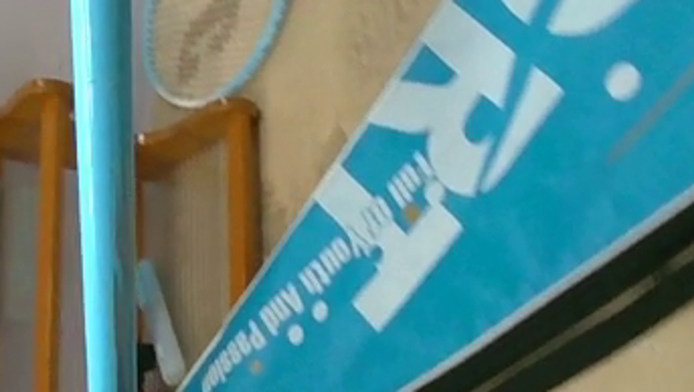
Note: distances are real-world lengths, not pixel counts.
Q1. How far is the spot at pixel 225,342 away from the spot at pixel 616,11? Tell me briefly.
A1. 31.2 cm

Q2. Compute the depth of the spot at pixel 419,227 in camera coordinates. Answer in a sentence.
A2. I'd estimate 51.9 cm.

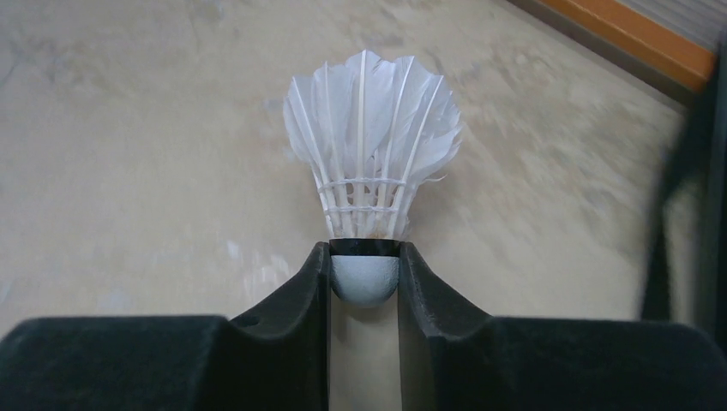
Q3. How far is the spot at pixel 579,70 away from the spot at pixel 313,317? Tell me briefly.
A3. 21.7 cm

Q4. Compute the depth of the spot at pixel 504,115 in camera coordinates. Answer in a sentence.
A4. I'd estimate 20.0 cm.

